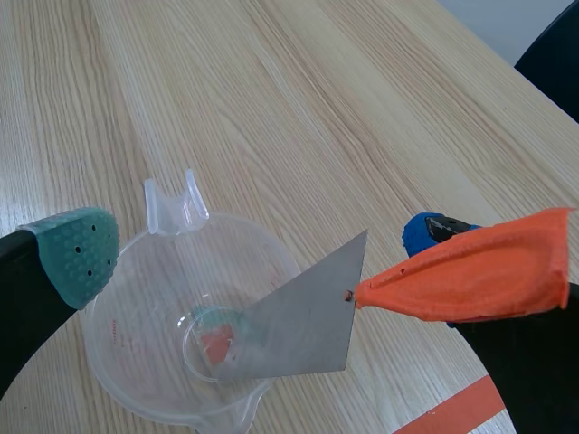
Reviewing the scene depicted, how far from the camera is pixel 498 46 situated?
73.9 cm

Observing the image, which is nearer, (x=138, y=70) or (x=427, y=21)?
(x=138, y=70)

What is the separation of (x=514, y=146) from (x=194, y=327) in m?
0.33

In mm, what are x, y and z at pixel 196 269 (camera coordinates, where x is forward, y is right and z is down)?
(252, -70, 39)

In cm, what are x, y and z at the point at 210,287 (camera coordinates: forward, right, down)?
(25.1, -6.0, 5.1)

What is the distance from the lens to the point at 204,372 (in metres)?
0.22

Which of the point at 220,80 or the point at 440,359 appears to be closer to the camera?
the point at 440,359

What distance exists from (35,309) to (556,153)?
0.41 m

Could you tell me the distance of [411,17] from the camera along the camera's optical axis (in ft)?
1.43

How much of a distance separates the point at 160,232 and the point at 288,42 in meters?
0.30

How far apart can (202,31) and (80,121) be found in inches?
6.67

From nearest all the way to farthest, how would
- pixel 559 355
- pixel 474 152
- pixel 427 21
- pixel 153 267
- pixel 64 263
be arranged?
pixel 559 355 < pixel 64 263 < pixel 153 267 < pixel 474 152 < pixel 427 21

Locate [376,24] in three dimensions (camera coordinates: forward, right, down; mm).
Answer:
(422, 98, -229)

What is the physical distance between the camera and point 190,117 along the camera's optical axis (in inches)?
13.00

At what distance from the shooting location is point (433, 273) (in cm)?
7.5

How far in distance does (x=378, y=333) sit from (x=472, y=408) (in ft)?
0.23

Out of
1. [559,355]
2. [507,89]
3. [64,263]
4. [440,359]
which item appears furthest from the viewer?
[507,89]

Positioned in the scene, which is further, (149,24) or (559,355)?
(149,24)

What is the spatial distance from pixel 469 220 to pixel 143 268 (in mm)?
251

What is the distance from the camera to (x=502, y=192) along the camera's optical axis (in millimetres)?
309

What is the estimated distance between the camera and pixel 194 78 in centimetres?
35.6

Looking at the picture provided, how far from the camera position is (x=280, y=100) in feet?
1.14

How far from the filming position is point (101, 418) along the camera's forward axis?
0.681 feet
